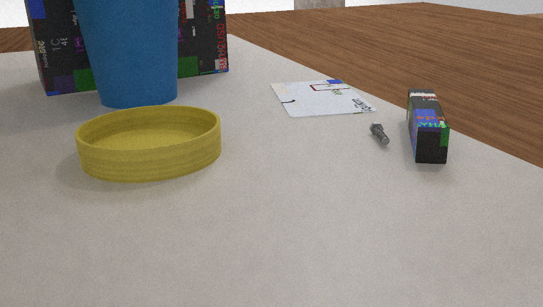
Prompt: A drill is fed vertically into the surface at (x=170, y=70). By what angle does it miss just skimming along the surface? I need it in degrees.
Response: About 6°.

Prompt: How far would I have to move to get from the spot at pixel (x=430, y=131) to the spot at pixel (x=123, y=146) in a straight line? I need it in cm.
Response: About 15 centimeters.

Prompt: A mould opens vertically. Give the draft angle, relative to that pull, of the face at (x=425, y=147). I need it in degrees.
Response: About 0°.

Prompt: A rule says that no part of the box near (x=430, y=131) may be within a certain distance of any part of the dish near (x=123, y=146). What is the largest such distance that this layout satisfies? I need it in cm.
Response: About 9 centimeters.

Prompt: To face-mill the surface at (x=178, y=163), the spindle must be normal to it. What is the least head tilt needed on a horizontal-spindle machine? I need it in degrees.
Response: About 2°.

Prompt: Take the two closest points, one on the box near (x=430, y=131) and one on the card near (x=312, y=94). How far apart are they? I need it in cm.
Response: About 2 centimeters.

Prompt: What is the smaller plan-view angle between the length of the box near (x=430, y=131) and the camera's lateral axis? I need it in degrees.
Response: About 79°.

